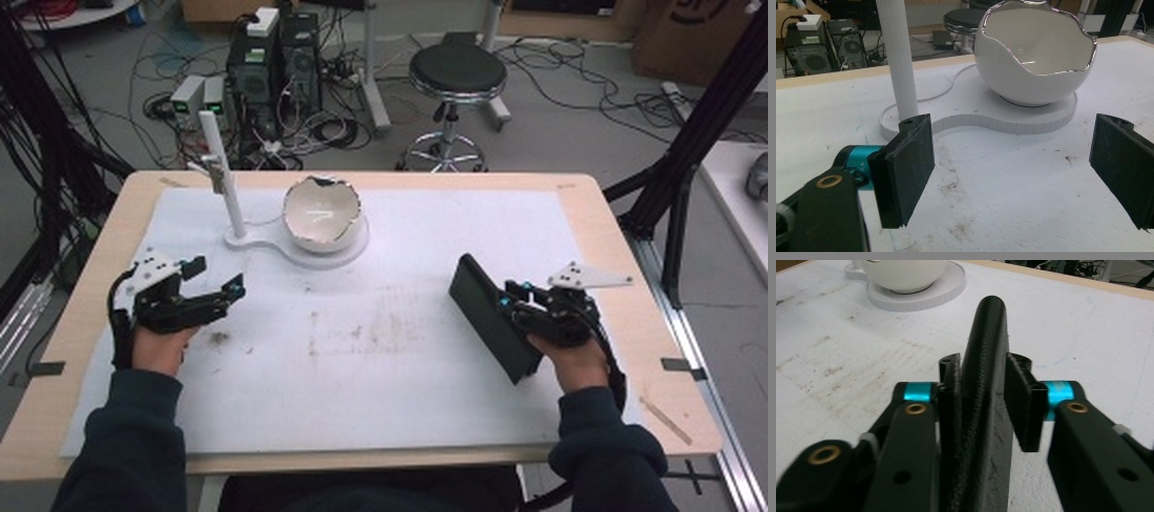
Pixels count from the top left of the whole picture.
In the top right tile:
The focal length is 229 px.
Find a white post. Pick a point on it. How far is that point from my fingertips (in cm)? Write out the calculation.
Where the fingertips would meet: pixel (1011, 141), depth ≈ 11.4 cm
White post: pixel (898, 63), depth ≈ 19.9 cm
Ahead = object depth − fingertip depth = 19.9 − 11.4 = 8.5 cm
Right of the fingertips ≈ -9.2 cm
Down from the fingertips ≈ -6.2 cm
Distance = √(ahead² + right² + down²) = √(8.5² + (-9.2)² + (-6.2)²) = 14.0 cm
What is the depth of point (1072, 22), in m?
0.278
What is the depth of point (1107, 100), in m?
0.335
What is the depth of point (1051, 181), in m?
0.207
